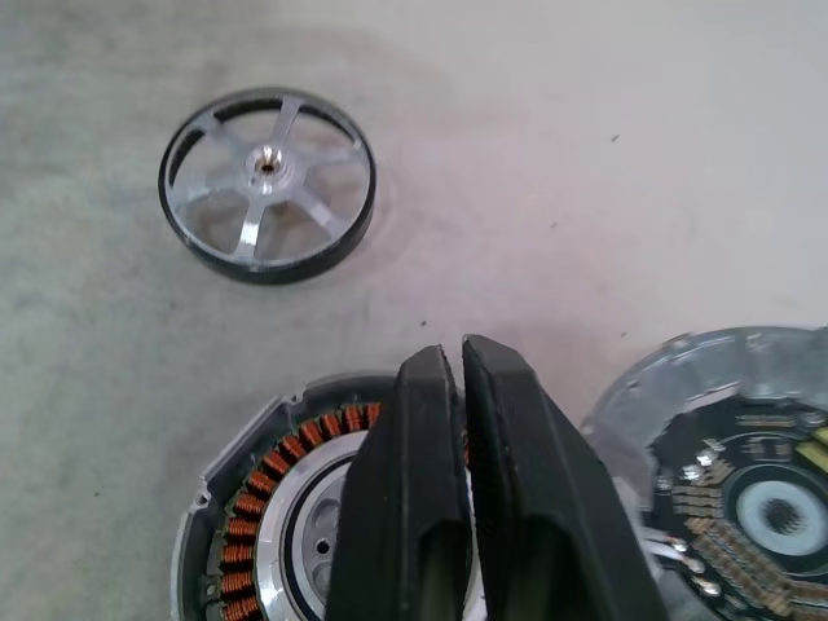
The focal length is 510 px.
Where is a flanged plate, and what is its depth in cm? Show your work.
Pixel: (268, 171)
Edge pixels: (166, 215), (371, 156)
Span in the image = sqrt((371 - 166)^2 + (215 - 156)^2) = 213 px
Real span: about 8.4 cm
Distance from the camera = focal length * real span / span in the image = 510 * 8.4 / 213 = 20.1 cm
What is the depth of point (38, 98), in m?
0.238
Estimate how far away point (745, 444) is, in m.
0.120
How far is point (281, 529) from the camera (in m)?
0.122
